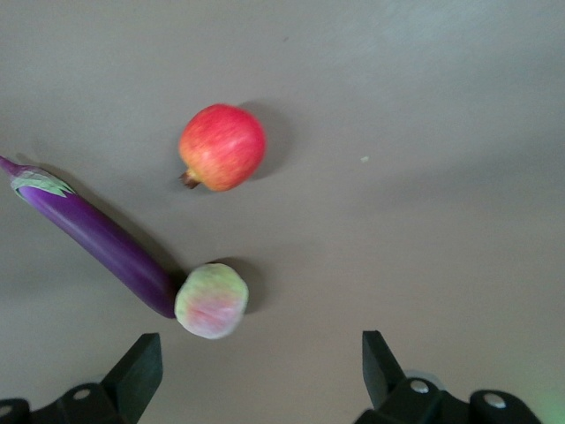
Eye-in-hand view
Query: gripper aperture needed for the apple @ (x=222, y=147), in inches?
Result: 3.0
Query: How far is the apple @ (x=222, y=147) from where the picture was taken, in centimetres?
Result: 28.1
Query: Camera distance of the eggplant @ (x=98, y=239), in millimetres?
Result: 345
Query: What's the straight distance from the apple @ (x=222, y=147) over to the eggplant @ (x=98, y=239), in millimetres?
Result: 173
